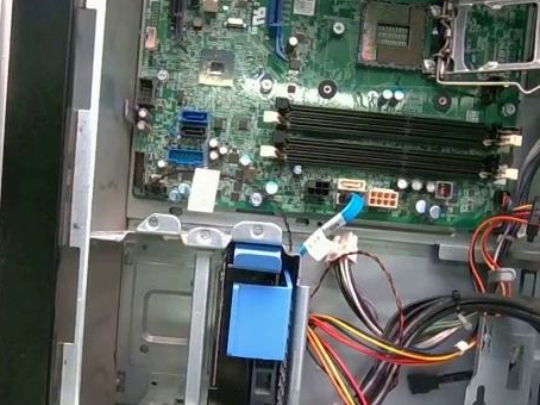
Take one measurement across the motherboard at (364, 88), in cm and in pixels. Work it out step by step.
True span: about 24.3 cm
Edge pixels: (140, 72), (518, 99)
Apparent span = sqrt((518 - 140)^2 + (99 - 72)^2) = 379 px
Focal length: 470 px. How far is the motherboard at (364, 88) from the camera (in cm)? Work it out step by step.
Distance = focal length * true span / apparent span = 470 * 24.3 / 379 = 30.1 cm
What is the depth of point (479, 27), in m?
0.296
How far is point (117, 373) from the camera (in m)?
0.317
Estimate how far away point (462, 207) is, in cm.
30.6
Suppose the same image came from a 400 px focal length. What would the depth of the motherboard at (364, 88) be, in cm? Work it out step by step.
Distance = focal length * true span / apparent span = 400 * 24.3 / 379 = 25.6 cm
